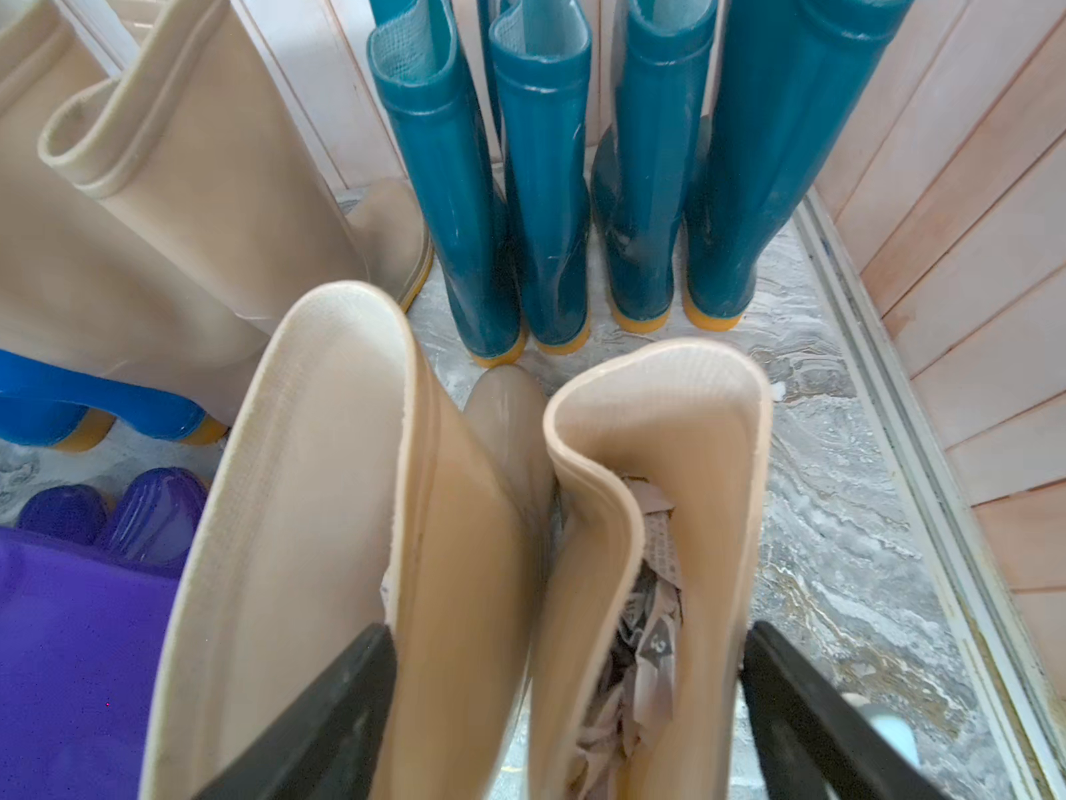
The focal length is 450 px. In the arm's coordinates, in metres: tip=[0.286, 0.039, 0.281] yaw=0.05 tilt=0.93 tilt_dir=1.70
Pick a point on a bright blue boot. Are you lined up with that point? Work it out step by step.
Bright blue boot: at (48, 385)
Spot straight below the gripper: (609, 637)
Error right in the image: about -0.378 m
Error up in the image: about 0.140 m
Image right, in the arm's axes = (cos(yaw), sin(yaw)) = (cos(0.05), sin(0.05)) = (0.999, 0.050)
Image up, in the arm's axes = (-sin(yaw), cos(yaw)) = (-0.050, 0.999)
Move = error right * image right + error up * image up = -0.378 * (0.999, 0.050) + 0.140 * (-0.050, 0.999) = (-0.385, 0.121) m
Target = tip + move = (0.286, 0.039) + (-0.385, 0.121) = (-0.099, 0.160) m
Distance to move = sqrt((-0.385)^2 + 0.121^2) = 0.404 m
Lined up (within 0.02 m)? 0.404 >= 0.02, so no
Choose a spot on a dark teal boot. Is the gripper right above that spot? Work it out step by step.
Dark teal boot: at (412, 45)
Spot straight below the gripper: (609, 637)
Error right in the image: about -0.076 m
Error up in the image: about 0.225 m
Image right, in the arm's axes = (cos(yaw), sin(yaw)) = (cos(0.05), sin(0.05)) = (0.999, 0.050)
Image up, in the arm's axes = (-sin(yaw), cos(yaw)) = (-0.050, 0.999)
Move = error right * image right + error up * image up = -0.076 * (0.999, 0.050) + 0.225 * (-0.050, 0.999) = (-0.087, 0.221) m
Target = tip + move = (0.286, 0.039) + (-0.087, 0.221) = (0.199, 0.260) m
Distance to move = sqrt((-0.087)^2 + 0.221^2) = 0.238 m
Lined up (within 0.02 m)? 0.238 >= 0.02, so no
